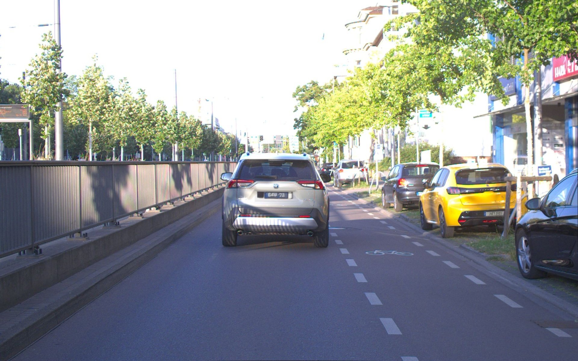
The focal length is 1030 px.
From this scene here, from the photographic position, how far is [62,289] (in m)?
10.7

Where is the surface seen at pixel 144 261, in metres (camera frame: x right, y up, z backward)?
(-1.96, -1.15, -14.13)

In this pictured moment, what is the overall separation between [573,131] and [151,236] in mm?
22158

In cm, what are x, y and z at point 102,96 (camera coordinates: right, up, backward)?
(-903, 390, -5060)

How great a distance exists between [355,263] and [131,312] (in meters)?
5.73

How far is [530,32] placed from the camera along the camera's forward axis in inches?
654

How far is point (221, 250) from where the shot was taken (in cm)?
1728

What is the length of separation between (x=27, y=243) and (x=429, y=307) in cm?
423

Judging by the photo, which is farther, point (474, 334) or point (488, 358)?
point (474, 334)

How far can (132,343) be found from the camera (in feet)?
28.0

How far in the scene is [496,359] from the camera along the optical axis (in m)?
8.10

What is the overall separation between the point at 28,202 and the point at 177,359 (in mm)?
3158

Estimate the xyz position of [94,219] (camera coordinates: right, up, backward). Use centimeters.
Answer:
(-255, -56, -1363)

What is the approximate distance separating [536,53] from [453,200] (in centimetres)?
424

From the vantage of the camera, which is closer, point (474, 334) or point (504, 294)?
point (474, 334)

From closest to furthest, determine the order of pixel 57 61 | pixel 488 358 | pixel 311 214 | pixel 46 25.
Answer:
pixel 488 358, pixel 311 214, pixel 57 61, pixel 46 25

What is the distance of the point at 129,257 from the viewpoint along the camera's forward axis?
14302mm

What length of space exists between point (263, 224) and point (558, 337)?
317 inches

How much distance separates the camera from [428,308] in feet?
36.3

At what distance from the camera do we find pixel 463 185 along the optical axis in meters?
20.2

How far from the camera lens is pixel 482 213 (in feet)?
65.2

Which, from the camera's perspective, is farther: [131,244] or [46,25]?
[46,25]

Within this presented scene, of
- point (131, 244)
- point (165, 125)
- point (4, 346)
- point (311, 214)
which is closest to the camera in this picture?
point (4, 346)
